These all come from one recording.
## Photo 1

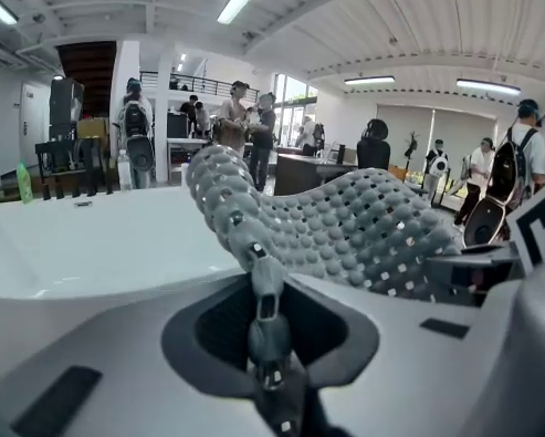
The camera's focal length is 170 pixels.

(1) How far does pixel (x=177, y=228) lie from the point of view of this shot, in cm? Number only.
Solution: 54
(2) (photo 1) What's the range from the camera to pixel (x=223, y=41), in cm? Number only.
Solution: 198
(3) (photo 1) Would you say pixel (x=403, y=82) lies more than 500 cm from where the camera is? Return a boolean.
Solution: False
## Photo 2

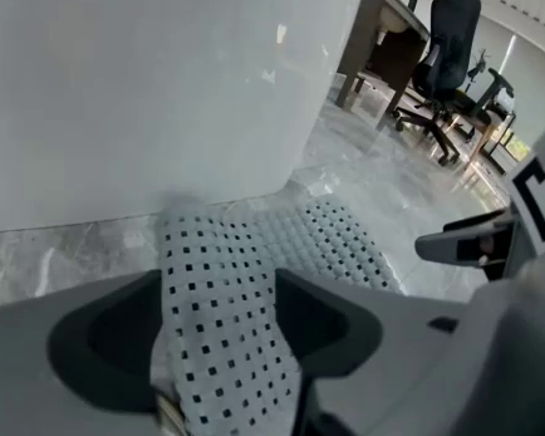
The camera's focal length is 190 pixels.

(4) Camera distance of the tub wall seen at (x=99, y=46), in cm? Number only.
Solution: 9
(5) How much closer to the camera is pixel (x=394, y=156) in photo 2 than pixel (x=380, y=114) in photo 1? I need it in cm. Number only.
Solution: 290
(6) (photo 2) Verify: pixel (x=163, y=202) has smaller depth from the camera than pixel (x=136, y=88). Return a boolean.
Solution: False
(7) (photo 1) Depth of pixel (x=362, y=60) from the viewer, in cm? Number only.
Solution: 214
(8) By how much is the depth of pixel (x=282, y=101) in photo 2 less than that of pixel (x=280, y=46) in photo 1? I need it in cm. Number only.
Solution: 188
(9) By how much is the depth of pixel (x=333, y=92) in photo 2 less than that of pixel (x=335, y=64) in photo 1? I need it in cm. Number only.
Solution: 128
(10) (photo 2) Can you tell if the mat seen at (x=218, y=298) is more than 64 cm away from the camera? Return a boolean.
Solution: False
